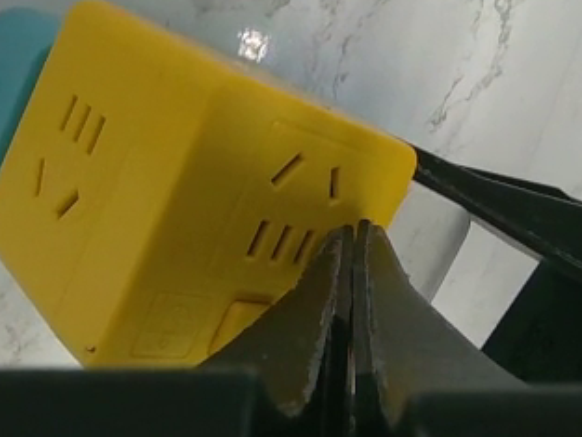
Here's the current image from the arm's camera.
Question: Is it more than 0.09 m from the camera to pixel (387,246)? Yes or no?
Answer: yes

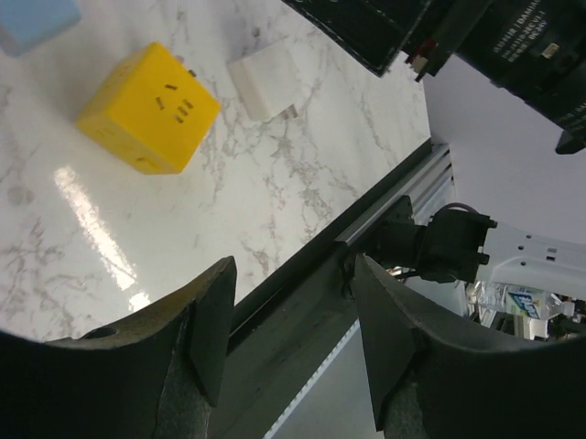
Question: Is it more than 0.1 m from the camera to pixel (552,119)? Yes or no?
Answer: yes

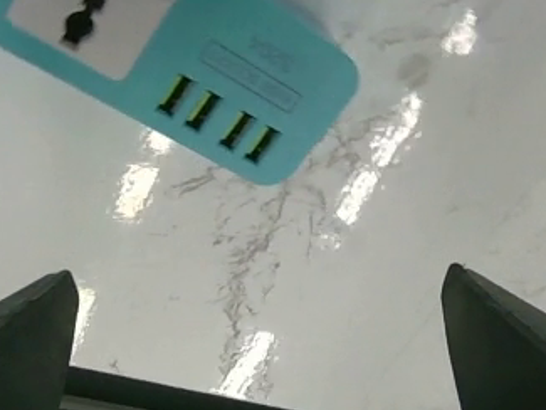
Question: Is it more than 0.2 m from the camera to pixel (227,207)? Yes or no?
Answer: yes

